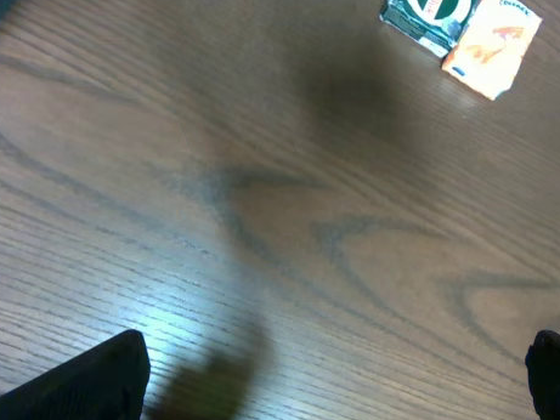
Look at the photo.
What planar nudge makes the fingers point straight at the green packet? -> 2.8 inches to the right / 3.0 inches up
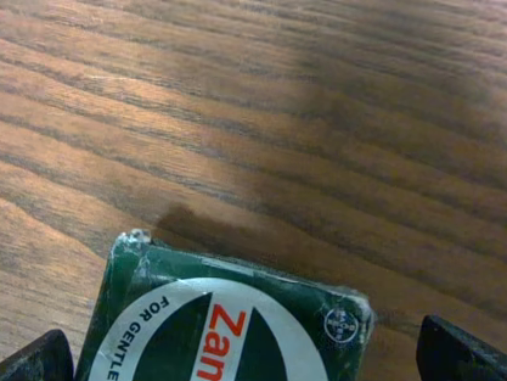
What planar nudge makes the fingers point straight at the green packet? -> 0.1 inches to the left / 0.4 inches up
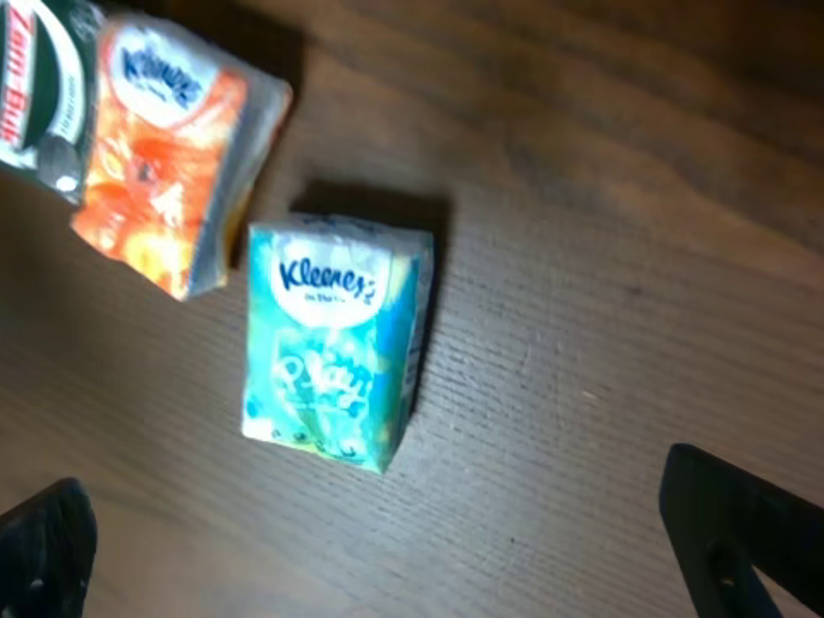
What planar nudge makes the fingers point straight at the small green packet at (18,54)? -> 4.3 inches to the left / 2.8 inches up
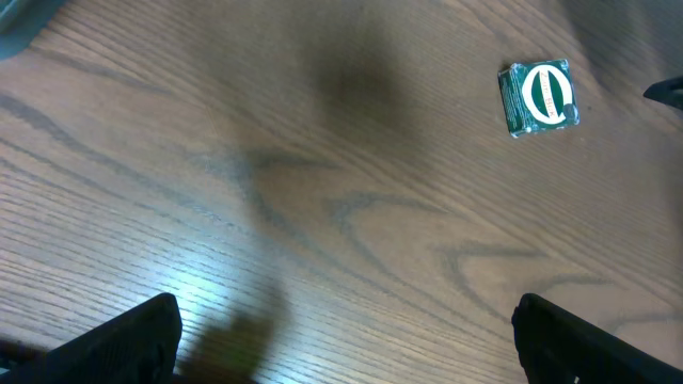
What planar nudge makes the fingers point straight at the green packet? -> 7.0 inches to the right / 0.8 inches up
